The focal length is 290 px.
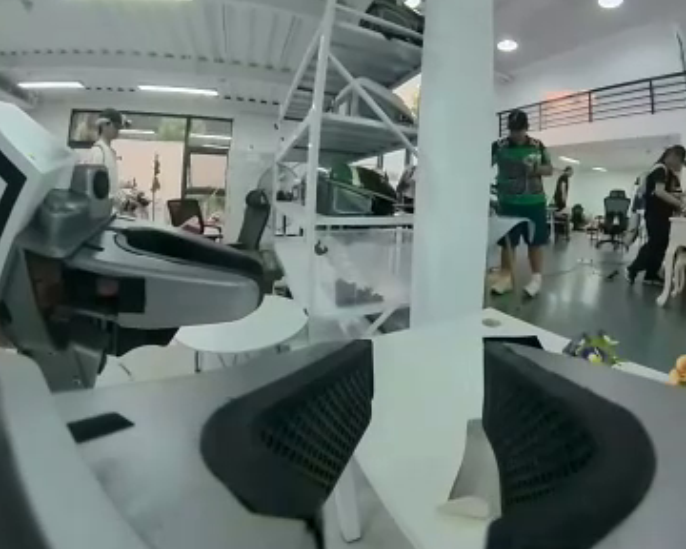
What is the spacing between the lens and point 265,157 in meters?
5.02

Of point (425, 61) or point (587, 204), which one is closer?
point (425, 61)

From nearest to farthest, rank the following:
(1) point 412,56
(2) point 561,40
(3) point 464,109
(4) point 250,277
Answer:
(4) point 250,277
(3) point 464,109
(1) point 412,56
(2) point 561,40

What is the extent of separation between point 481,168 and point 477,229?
0.26 m

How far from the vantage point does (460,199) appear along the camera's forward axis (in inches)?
40.64

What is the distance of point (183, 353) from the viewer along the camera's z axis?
6.804 feet

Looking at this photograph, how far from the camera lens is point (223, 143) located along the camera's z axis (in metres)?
5.05

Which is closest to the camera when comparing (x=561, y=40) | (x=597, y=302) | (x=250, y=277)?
(x=250, y=277)

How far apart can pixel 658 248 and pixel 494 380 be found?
11.025ft

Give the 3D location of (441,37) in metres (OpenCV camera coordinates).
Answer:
(0.351, -0.957, 0.868)

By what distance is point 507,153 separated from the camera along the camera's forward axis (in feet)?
6.16

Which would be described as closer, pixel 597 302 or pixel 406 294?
pixel 406 294

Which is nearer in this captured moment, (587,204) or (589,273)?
(589,273)

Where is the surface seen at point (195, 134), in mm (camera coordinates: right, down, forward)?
(-2856, -2399, 4913)

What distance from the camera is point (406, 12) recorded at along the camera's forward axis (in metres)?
0.95

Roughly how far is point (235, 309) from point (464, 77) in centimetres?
118.3

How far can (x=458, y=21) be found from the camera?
0.81 m

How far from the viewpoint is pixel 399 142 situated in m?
1.45

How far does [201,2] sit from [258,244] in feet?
8.06

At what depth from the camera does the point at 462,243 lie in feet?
3.55

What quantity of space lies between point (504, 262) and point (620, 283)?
151.4cm

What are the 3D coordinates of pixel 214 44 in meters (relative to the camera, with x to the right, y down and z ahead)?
(-1.819, -2.710, 2.939)

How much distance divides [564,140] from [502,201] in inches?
177.65
